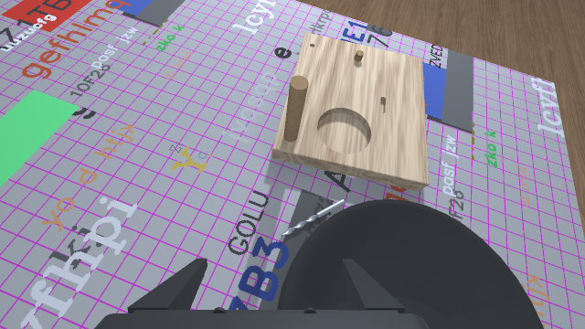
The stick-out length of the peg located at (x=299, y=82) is 0.058 m.
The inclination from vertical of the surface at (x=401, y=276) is 90 deg.
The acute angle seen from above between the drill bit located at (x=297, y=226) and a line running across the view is 29 deg.
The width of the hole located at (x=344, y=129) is 0.046 m.
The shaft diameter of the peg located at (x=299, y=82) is 0.011 m.
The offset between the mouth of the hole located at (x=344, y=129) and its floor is 0.007 m.
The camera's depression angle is 64 deg.
